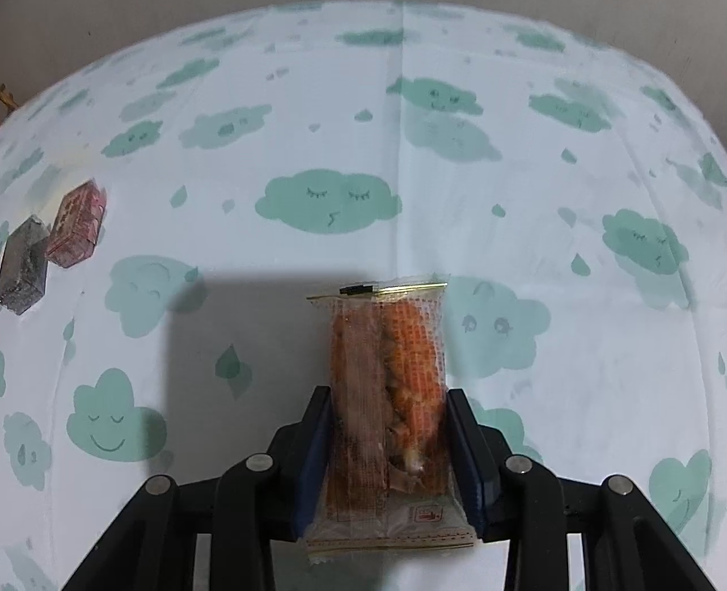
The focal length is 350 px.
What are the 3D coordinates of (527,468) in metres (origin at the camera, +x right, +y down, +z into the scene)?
(0.037, 0.040, 0.067)

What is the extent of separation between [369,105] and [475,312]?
15.1cm

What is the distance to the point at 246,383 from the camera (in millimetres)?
131

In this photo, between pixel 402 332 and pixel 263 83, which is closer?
pixel 402 332

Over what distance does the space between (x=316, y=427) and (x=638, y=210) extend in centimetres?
21.6

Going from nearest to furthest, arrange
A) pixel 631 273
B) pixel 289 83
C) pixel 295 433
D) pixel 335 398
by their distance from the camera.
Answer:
pixel 295 433
pixel 335 398
pixel 631 273
pixel 289 83

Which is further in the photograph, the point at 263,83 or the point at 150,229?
the point at 263,83

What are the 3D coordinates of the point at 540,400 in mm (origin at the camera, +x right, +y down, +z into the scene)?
(70, 42, 122)

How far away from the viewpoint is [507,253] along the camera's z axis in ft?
0.495

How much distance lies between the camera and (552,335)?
0.133 metres

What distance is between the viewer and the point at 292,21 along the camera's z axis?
0.293m

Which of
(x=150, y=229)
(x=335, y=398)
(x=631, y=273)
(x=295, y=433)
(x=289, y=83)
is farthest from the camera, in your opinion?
(x=289, y=83)

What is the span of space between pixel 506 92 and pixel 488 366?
0.676 ft

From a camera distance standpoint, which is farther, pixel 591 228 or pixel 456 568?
pixel 591 228

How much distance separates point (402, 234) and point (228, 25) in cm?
38.9

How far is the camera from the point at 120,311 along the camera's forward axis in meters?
0.147

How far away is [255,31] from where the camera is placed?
287 millimetres

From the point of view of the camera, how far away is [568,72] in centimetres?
23.7

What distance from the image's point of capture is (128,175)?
0.630 feet

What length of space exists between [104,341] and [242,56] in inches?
10.65

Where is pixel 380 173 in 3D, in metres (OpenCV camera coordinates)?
(0.008, -0.064, 0.174)

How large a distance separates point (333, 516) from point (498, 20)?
47.0cm

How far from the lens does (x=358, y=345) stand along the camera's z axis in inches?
4.57
